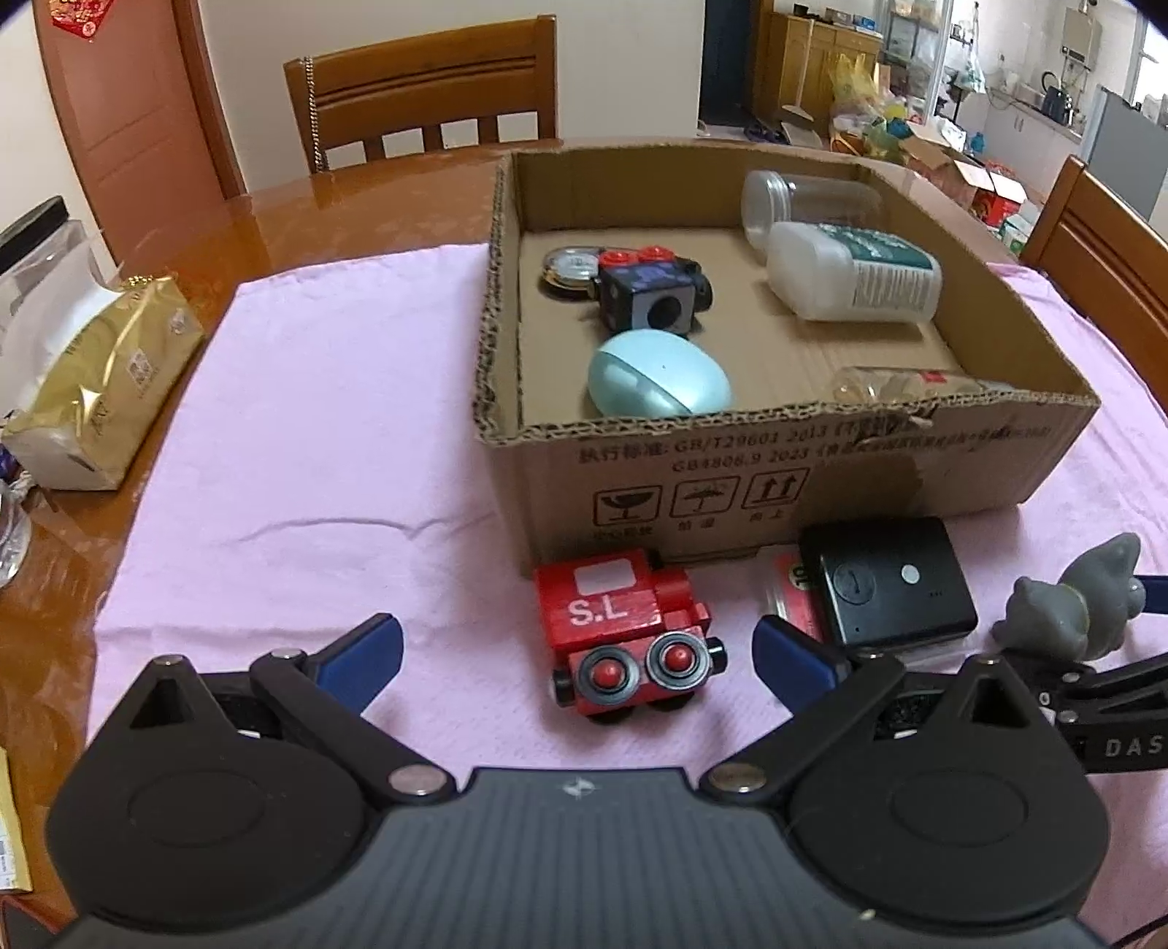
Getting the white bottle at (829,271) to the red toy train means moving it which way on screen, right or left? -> left
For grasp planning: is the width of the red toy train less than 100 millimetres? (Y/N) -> Y
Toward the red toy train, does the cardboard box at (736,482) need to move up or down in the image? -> down
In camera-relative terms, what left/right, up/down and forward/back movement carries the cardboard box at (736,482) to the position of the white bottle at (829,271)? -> right 73 millimetres, up 102 millimetres, forward 66 millimetres
